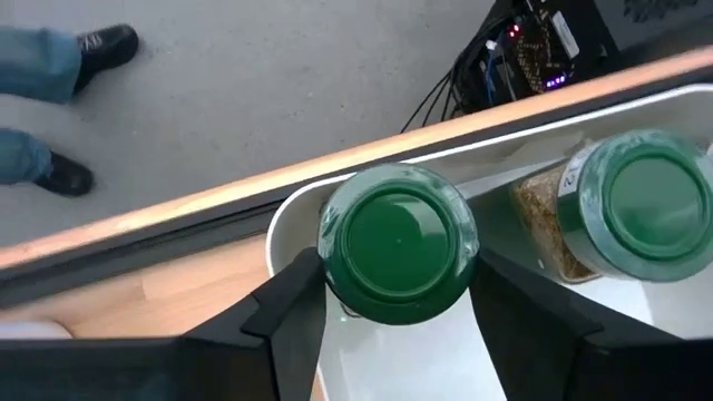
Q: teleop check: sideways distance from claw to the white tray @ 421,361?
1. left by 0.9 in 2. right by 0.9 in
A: 2. right by 0.9 in
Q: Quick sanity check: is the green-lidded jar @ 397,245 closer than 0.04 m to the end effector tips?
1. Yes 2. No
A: 1. Yes
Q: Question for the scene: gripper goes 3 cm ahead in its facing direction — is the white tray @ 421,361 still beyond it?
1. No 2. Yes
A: 2. Yes
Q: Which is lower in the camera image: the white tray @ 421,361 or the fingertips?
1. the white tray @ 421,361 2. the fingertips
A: 1. the white tray @ 421,361
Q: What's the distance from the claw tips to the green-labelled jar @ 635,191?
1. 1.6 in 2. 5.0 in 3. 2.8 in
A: 3. 2.8 in
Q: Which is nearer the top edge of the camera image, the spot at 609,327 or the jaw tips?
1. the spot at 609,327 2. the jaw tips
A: 2. the jaw tips
